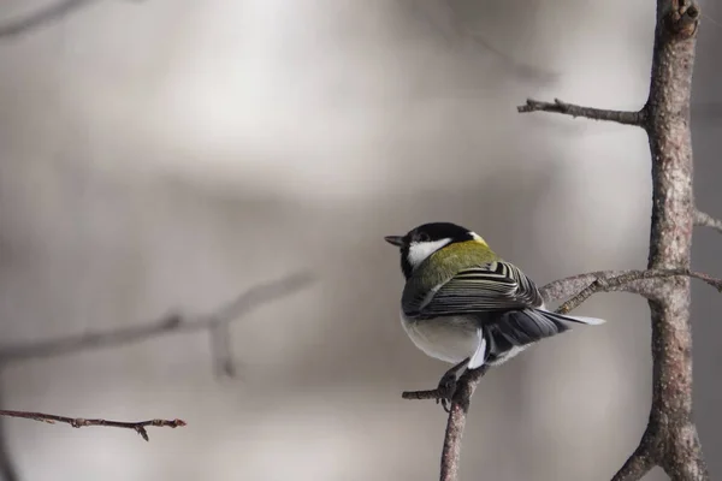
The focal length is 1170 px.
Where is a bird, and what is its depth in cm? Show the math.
Pixel: (468, 300)
Edges: (384, 237), (533, 343)
Span in the image = sqrt((533 - 384)^2 + (343 - 237)^2) = 183 px
Real span ≈ 9.7 cm
Distance = focal length * real span / span in the image = 1170 * 9.7 / 183 = 62.0 cm
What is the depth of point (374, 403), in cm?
84.7
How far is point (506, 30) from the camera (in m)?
0.876
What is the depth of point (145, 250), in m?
0.784
